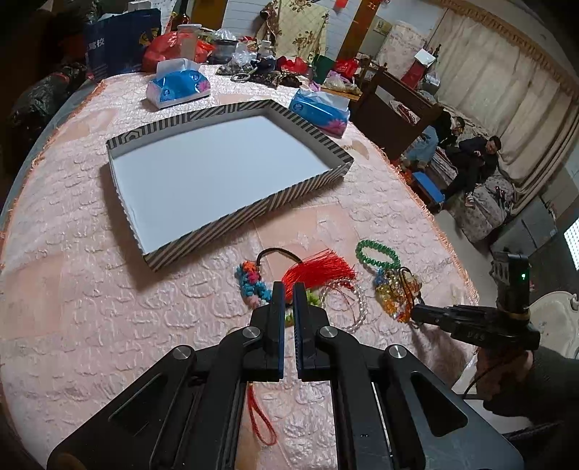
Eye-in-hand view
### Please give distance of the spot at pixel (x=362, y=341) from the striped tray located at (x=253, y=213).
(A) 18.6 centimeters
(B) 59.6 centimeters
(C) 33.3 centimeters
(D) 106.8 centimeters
(A)

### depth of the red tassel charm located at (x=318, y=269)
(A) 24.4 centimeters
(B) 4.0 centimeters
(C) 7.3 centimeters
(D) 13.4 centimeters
(A)

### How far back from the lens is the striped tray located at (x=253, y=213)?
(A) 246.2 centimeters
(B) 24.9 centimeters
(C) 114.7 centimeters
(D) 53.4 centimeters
(B)

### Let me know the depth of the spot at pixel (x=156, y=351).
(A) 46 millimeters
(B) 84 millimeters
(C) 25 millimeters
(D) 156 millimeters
(D)

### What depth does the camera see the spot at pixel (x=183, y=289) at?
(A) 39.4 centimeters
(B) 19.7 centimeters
(B)

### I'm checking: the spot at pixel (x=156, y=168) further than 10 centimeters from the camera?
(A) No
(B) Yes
(B)

